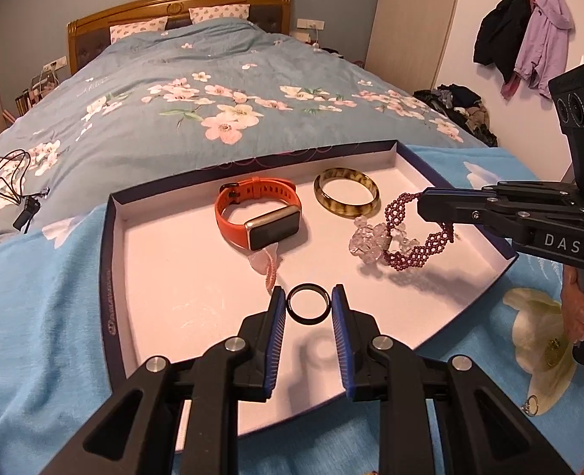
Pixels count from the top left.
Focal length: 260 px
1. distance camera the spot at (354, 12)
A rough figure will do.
67 inches
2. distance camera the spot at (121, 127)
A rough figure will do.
15 inches
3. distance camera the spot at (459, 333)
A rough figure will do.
6 inches
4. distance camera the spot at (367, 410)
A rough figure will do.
5 inches
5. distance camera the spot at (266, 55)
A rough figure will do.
39 inches
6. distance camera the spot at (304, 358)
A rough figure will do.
6 inches
